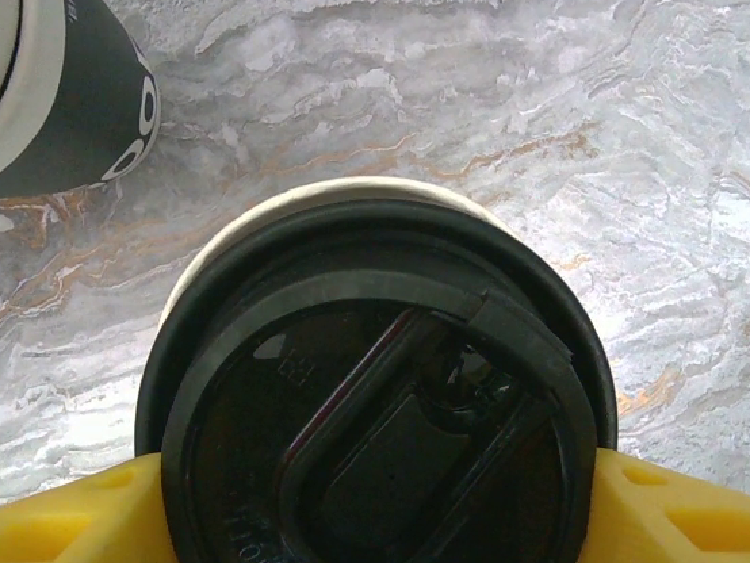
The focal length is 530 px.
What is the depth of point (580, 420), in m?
0.079
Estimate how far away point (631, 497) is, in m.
0.072
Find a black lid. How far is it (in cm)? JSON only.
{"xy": [378, 433], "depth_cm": 8.0}
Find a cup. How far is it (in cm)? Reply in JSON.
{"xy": [43, 99], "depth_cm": 11.0}
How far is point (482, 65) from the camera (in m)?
0.208
